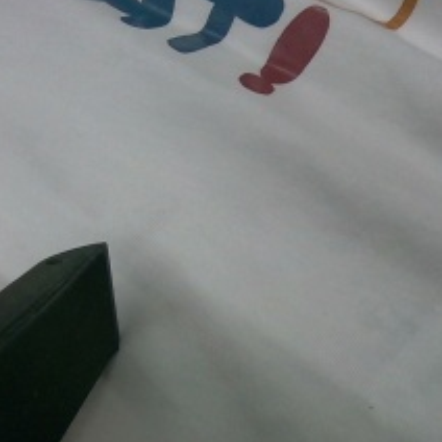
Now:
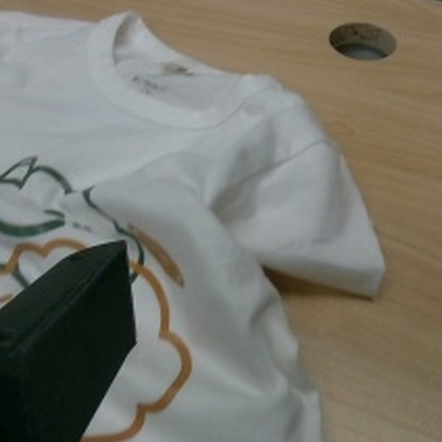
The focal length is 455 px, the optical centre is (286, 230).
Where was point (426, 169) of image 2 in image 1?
out of view
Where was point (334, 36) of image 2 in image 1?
out of view
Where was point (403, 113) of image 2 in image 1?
out of view
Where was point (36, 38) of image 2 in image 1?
out of view
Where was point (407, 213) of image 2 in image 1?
out of view
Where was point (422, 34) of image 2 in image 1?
out of view
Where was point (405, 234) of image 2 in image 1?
out of view
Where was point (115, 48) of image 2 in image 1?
out of view
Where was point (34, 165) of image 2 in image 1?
out of view
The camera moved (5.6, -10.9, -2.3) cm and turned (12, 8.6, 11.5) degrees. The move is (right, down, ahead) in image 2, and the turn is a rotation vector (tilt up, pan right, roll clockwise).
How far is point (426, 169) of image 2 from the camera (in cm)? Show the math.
In image 1: out of view, so can't triangulate
Estimated depth ≈ 25.5 cm
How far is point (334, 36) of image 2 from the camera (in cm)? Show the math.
In image 1: out of view, so can't triangulate
Estimated depth ≈ 34.0 cm
